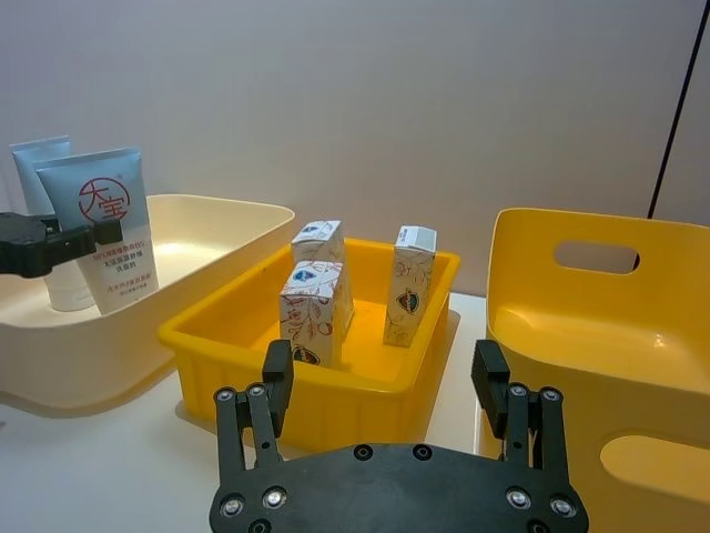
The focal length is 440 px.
**how far point (317, 324) from the pale-blue tube seen at (124, 264)
Give it in inches. Number only.**
8.5

